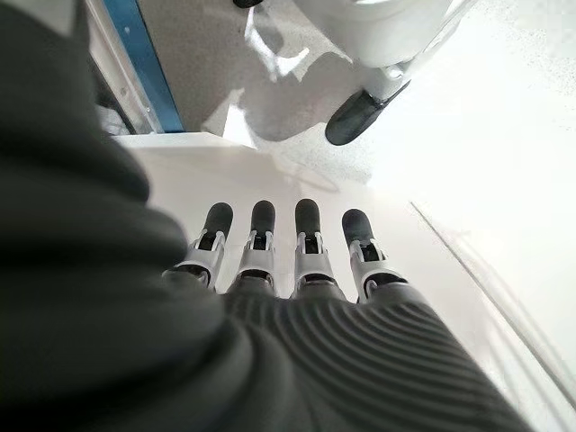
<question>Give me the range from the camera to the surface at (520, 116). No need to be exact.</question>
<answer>47 centimetres, roughly.</answer>
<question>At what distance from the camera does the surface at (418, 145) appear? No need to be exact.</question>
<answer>Its depth is about 53 centimetres.</answer>
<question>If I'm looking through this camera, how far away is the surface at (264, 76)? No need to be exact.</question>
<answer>Estimated at 53 centimetres.</answer>
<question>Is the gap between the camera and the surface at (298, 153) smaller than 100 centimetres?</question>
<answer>yep</answer>
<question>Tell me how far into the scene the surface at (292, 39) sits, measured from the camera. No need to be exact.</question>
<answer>It's about 49 centimetres away.</answer>
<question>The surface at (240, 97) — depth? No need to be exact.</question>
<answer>The camera is 56 centimetres from the surface at (240, 97).</answer>
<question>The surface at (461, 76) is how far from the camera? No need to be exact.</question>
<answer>Estimated at 47 centimetres.</answer>
